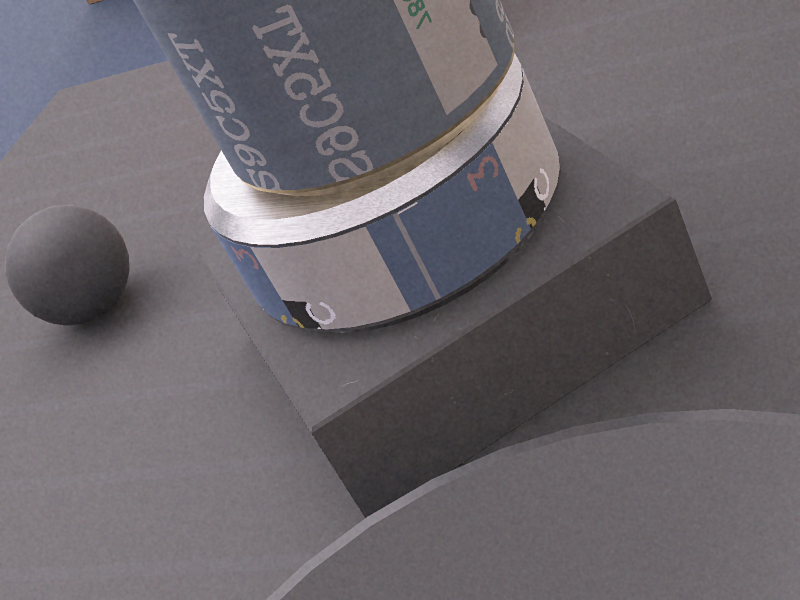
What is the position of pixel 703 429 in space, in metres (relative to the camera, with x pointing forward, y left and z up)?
(0.254, -0.059, -0.025)

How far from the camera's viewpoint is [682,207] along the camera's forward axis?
13.91 inches

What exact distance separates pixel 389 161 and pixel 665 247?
0.07 meters

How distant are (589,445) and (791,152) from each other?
130mm

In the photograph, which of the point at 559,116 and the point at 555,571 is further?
the point at 559,116

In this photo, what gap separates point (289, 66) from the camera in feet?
0.88

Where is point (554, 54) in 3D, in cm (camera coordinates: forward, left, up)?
(45.2, -5.3, 8.4)

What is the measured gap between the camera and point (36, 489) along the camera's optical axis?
377 millimetres

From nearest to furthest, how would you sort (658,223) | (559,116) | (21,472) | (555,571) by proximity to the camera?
(555,571)
(658,223)
(21,472)
(559,116)

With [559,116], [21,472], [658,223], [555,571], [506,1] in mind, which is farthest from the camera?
[506,1]

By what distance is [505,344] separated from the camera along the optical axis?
30.0 cm

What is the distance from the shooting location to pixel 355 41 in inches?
10.53

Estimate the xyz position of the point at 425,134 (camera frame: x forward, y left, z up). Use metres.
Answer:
(0.282, -0.005, 0.035)

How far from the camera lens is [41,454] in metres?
0.39

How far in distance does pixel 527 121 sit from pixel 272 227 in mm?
64

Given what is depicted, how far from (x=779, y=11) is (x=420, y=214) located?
0.18 meters

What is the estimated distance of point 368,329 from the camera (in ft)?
1.01

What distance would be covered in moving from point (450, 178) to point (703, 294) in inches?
2.88

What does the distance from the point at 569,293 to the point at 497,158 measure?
35 millimetres

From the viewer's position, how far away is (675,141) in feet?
1.24

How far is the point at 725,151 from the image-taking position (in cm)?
36.5

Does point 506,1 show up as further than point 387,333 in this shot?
Yes

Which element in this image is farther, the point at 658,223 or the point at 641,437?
the point at 658,223
